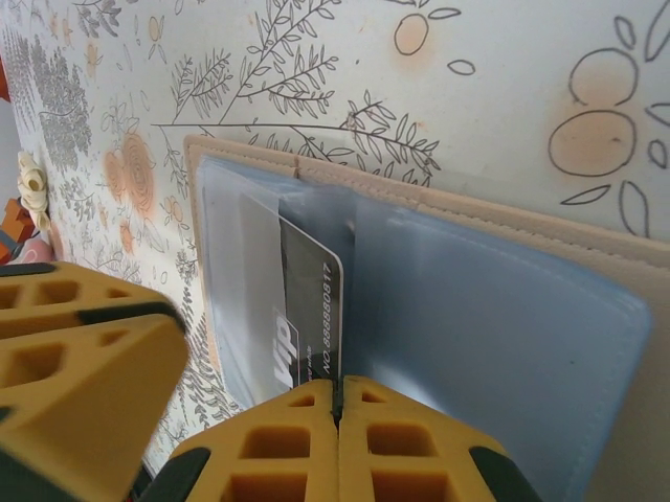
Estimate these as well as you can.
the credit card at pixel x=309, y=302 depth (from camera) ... 4 in
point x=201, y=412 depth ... 9 in
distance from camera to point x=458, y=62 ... 3 in
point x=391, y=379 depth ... 4 in
